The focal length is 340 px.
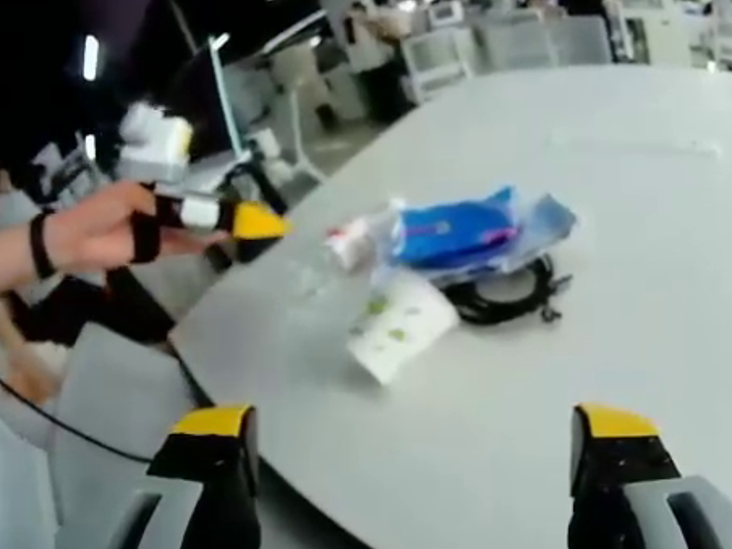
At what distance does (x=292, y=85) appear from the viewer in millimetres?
4014

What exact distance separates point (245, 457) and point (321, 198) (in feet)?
1.992

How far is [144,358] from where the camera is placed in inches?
15.39

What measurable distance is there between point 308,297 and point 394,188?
0.244m

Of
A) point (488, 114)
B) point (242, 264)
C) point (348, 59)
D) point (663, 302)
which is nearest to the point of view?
point (663, 302)

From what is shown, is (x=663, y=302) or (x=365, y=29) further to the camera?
(x=365, y=29)

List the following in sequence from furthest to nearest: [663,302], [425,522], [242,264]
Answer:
[242,264] → [663,302] → [425,522]

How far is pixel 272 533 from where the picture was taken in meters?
0.214

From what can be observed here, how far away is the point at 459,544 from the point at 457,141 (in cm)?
62.6

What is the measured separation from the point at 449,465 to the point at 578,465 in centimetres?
15.6

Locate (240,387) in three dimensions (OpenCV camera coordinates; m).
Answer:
(-0.143, 0.128, 0.355)

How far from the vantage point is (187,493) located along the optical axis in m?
0.062

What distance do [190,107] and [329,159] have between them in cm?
281.7

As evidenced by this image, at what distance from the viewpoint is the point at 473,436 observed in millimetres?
216

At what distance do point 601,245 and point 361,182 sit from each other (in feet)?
1.486

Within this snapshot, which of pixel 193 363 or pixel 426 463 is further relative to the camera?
pixel 193 363

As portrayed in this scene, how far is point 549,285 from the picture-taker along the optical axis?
0.859 feet

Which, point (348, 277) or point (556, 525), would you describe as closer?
point (556, 525)

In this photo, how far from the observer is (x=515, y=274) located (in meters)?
0.307

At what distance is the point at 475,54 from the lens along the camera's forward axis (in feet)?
11.622

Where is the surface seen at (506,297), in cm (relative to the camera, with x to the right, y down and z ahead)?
(12.7, 2.2, 29.4)

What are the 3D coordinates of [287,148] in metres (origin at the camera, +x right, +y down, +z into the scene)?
(-0.410, -0.634, 1.636)

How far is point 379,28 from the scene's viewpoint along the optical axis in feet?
8.864
